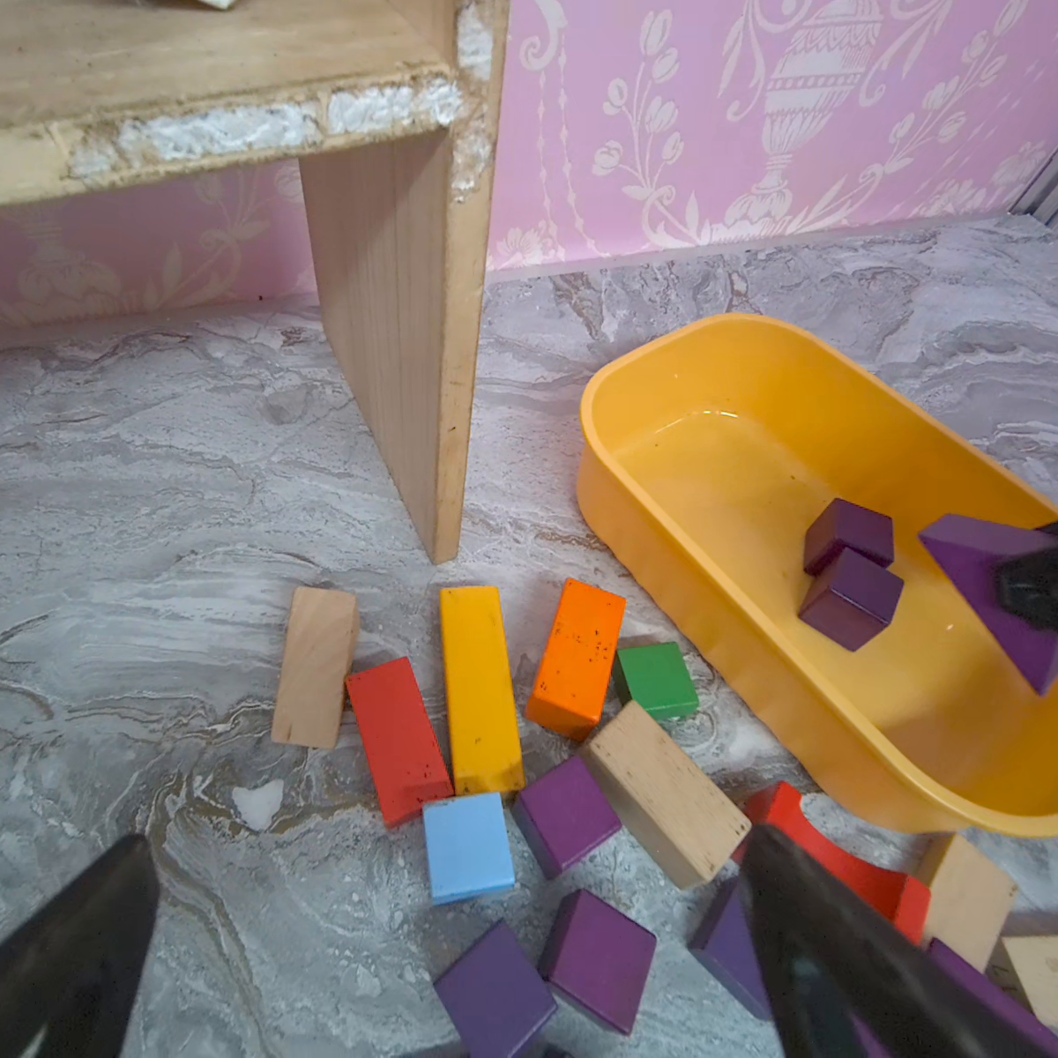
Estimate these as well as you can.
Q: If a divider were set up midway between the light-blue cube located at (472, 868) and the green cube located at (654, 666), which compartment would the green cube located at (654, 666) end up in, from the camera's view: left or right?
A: right
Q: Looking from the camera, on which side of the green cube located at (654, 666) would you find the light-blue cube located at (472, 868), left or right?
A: left
